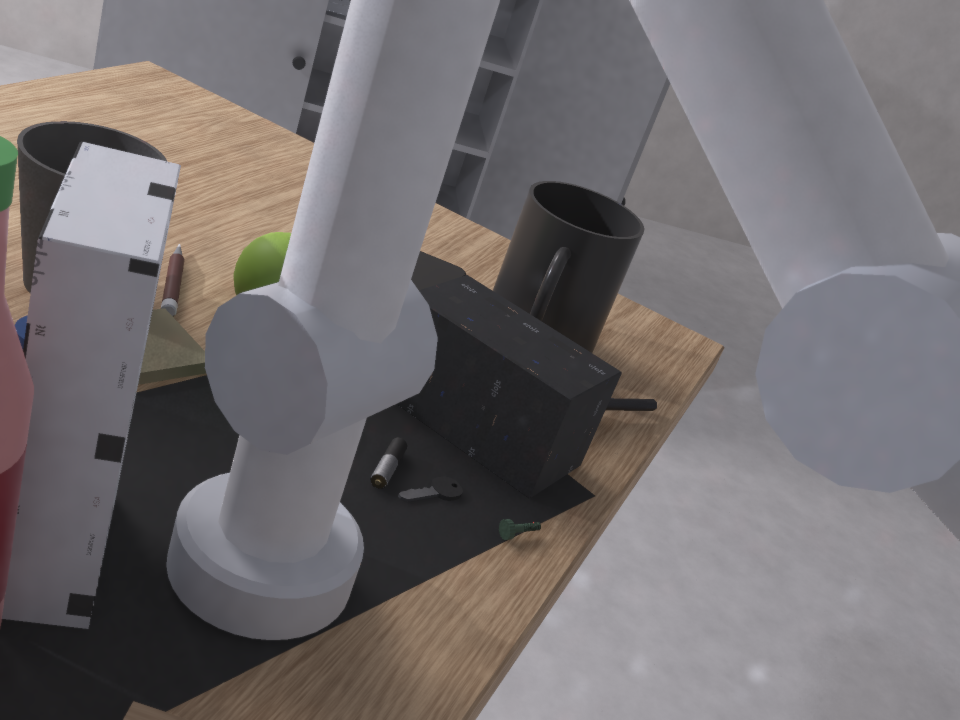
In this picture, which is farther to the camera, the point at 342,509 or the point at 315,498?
the point at 342,509

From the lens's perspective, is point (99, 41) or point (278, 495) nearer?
point (278, 495)

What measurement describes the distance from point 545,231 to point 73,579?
43.7cm

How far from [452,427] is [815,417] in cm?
38.3

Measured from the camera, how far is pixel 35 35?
126.61 inches

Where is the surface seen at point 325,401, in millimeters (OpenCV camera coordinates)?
(-63, 17, 455)

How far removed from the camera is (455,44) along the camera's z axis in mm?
412

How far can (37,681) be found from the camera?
474 mm

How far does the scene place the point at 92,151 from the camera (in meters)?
0.475

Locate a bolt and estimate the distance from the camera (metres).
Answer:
[511,529], 0.650 metres

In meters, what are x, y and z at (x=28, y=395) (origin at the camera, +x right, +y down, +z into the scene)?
(-0.163, 0.013, 0.406)

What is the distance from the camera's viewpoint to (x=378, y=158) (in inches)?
16.87

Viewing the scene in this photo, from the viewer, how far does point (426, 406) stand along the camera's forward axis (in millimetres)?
727

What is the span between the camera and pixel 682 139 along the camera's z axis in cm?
355.7

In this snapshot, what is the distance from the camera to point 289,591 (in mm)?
518

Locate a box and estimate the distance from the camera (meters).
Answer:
(510, 387), 0.685 meters

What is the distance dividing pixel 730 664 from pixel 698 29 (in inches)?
67.45

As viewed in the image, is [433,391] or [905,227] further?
[433,391]

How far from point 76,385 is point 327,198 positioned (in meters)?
0.122
